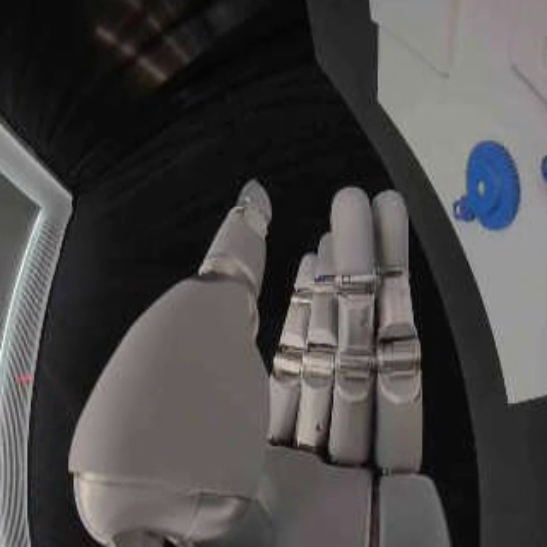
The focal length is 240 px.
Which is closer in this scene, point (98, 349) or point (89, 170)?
point (98, 349)

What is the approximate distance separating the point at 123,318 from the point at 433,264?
104.0 centimetres

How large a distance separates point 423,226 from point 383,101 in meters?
0.17

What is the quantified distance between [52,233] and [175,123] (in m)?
1.15

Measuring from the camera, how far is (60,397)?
840mm

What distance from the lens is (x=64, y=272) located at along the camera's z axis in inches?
45.43

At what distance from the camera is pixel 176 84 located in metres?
1.06

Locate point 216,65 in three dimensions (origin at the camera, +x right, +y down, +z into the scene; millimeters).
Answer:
(-266, -862, 1017)

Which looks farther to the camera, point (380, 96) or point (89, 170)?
point (89, 170)

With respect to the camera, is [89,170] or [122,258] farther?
[89,170]

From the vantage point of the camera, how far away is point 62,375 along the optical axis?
34.72 inches

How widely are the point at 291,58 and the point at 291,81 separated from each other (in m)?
0.11

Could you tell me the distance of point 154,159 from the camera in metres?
1.15

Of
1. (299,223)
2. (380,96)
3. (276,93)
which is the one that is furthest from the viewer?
(276,93)

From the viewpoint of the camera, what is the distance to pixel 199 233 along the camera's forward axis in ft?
2.84

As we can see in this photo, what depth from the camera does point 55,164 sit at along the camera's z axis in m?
1.22

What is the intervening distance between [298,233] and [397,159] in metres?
0.43

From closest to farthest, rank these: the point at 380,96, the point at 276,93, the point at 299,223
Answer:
the point at 380,96
the point at 299,223
the point at 276,93

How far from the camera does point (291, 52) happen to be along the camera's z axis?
98.7 cm

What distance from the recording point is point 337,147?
2.697 ft

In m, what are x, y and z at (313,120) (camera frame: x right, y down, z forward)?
(0.171, -0.505, 0.897)

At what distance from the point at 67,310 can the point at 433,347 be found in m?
1.66

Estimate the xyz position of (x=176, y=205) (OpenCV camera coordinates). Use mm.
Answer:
(-416, -246, 958)
